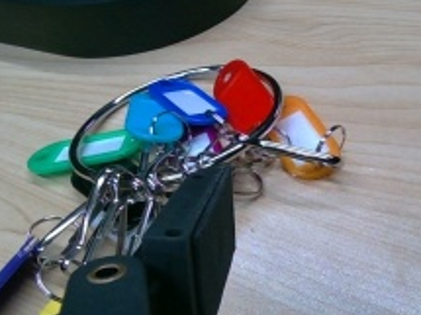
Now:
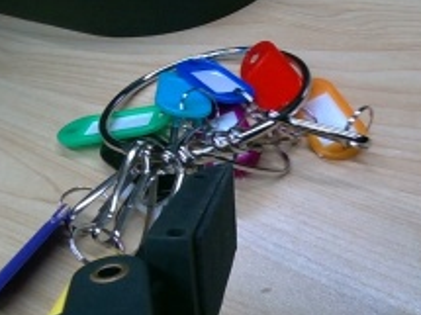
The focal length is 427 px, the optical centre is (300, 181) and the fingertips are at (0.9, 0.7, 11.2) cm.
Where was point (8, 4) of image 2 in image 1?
out of view
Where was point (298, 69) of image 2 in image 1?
[270, 87]
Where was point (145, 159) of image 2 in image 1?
[114, 187]
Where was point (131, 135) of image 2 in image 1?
[102, 160]
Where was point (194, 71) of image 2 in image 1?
[167, 92]
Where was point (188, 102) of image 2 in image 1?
[158, 126]
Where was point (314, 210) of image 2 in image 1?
[288, 233]
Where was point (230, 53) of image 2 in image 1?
[200, 73]
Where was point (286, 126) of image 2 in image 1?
[258, 148]
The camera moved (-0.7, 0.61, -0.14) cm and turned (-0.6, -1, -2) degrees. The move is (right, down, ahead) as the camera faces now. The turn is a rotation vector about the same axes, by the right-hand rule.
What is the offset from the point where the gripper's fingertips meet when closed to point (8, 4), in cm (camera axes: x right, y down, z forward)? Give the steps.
Match in image 1: out of view, so can't triangulate
Depth: about 24.5 cm
Right of the camera: about -16.9 cm
Down from the camera: about -10.3 cm
Offset = (right, down, depth) - fingertips = (-16.9, -10.3, 24.5) - (0.9, 0.7, 11.2) = (-17.8, -11.0, 13.3) cm
Between the fingers? no
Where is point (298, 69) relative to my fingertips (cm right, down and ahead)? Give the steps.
Match in image 1: (270, 87)
Lens distortion: small
With the camera's turn undone = (270, 87) rotated by (0.6, 1, 2) degrees = (281, 82)
Shift in x = 281 - 298 = -17 px
Pixels from centre = 281 - 300 = -19 px
Depth = (focal length * move right - pixels from centre * move ahead) / shift = (427 * (-0.7) - (-19) * (-0.14)) / (-17) = (-298.9 - 2.66) / (-17) = -301.56 / (-17) = 17.7 cm
Right of the camera = (x - centre x) * depth / focal length = (298 - 300) * 17.7 / 427 = -0.1 cm
Down from the camera = (y - centre y) * depth / focal length = (69 - 181) * 17.7 / 427 = -4.6 cm
Offset = (right, down, depth) - fingertips = (-0.1, -4.6, 17.7) - (0.9, 0.7, 11.2) = (-1.0, -5.3, 6.5) cm
Between the fingers? no
